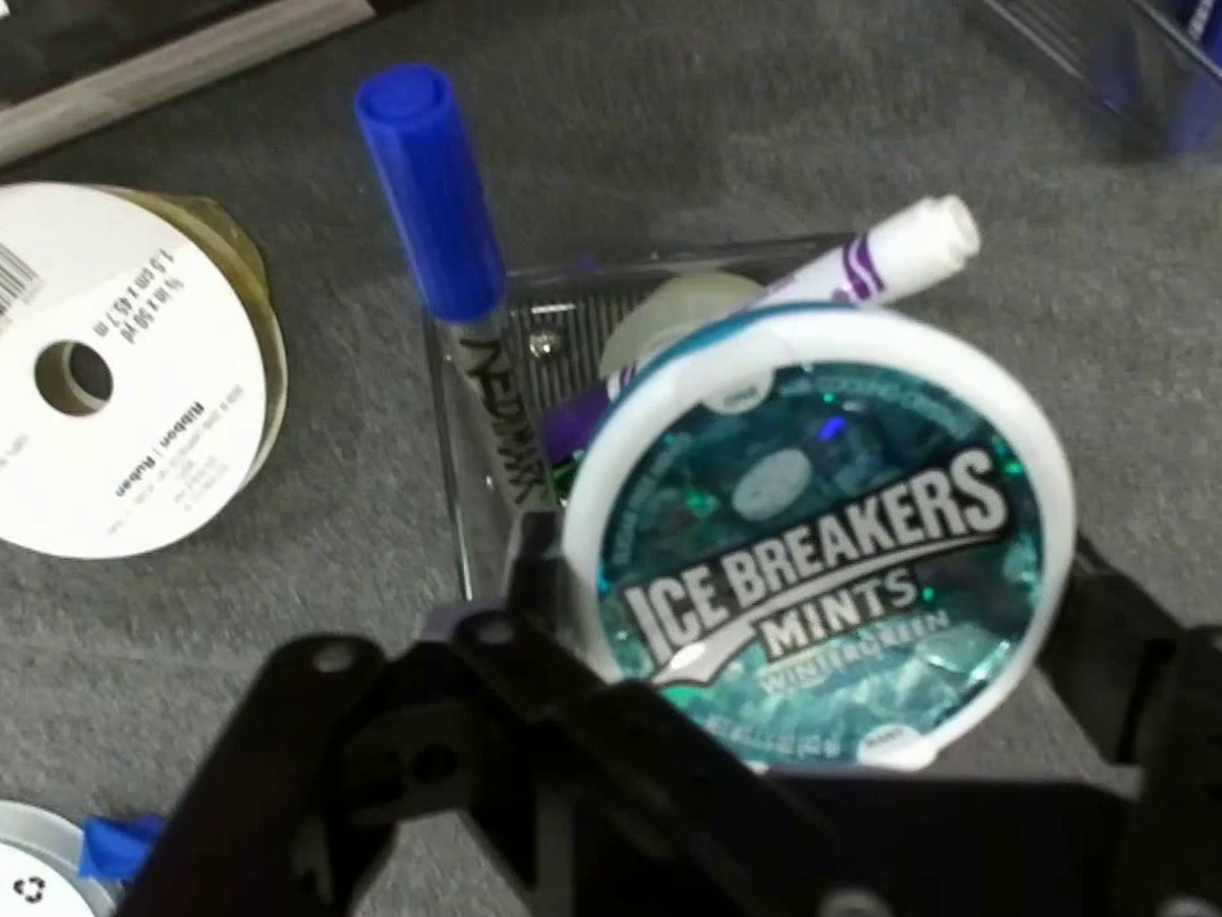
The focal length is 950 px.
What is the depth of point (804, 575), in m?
0.144
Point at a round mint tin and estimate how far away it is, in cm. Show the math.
Position in the image: (820, 519)
Edge pixels: (614, 407), (1033, 657)
Span in the image = sqrt((1033 - 614)**2 + (657 - 407)**2) = 488 px
Physical span ~ 7.6 cm
Distance = focal length * physical span / span in the image = 950 * 7.6 / 488 = 14.8 cm
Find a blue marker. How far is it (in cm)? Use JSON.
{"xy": [407, 115], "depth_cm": 14.2}
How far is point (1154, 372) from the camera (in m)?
0.294
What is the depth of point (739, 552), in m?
0.143
